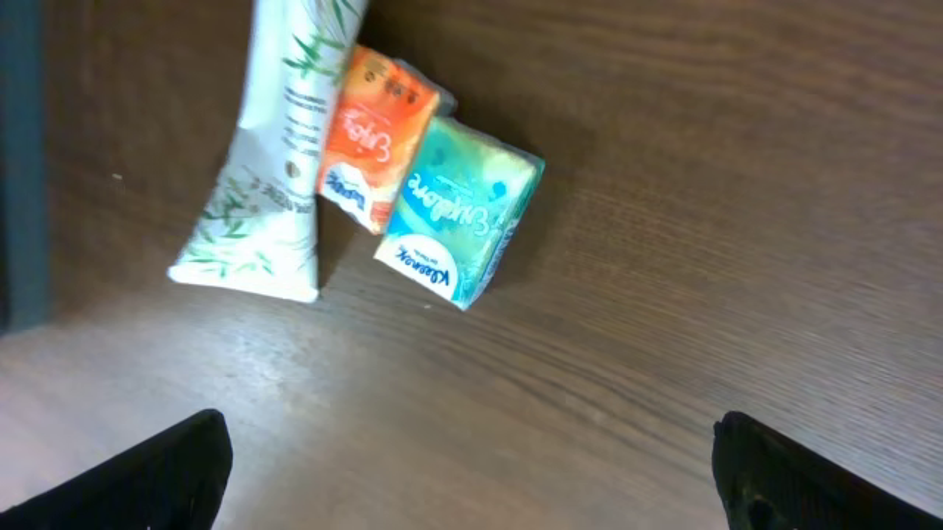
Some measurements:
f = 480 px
How far does the orange packet seen at (x=388, y=103) extend at its longest?
A) 39 millimetres
B) 73 millimetres
B
Can you estimate how wide the teal packet seen at (x=473, y=177) actually is?
A) 89 millimetres
B) 32 millimetres
C) 53 millimetres
C
How far is it from the teal packet seen at (x=473, y=177) over to the orange packet seen at (x=388, y=103)?
A) 25 millimetres
B) 115 millimetres
C) 54 millimetres
C
